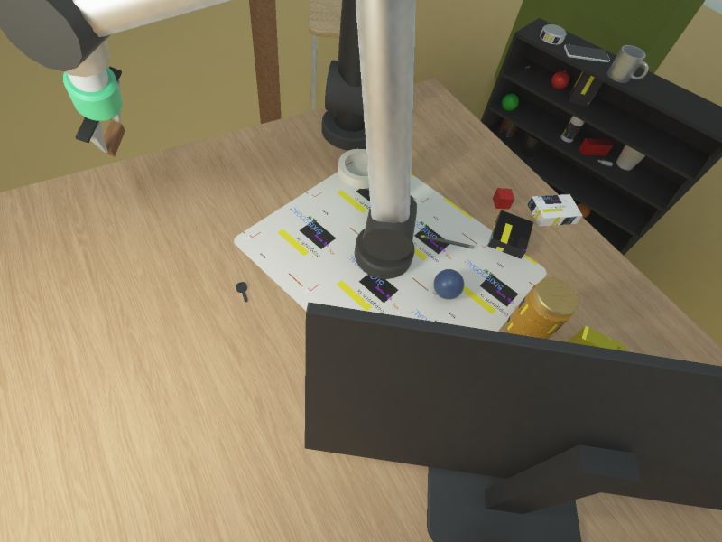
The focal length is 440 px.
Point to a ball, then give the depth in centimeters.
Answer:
[448,284], 79.4 centimeters

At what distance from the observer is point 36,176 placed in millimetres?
1989

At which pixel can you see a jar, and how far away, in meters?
[543, 309], 0.706 meters

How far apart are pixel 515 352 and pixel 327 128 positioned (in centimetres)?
85.6

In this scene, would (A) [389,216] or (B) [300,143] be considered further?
(B) [300,143]

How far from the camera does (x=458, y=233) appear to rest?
934 millimetres

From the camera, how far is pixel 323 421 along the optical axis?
1.522 feet

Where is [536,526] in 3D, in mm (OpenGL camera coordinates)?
(249, -361, -624)

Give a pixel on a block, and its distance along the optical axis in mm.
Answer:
[114, 136], 739 mm

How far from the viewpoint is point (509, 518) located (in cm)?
62.6

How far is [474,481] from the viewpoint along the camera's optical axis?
2.131ft

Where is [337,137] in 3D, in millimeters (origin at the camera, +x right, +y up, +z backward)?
(-55, 308, -1020)

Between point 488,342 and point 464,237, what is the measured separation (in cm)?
67.4

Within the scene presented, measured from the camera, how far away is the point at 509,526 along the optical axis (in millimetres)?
621

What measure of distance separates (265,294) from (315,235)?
167mm

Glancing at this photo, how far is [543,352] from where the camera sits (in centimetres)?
28.3

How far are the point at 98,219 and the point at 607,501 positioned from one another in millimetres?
1004

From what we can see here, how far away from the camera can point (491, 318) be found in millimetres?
823

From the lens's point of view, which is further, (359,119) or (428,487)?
(359,119)
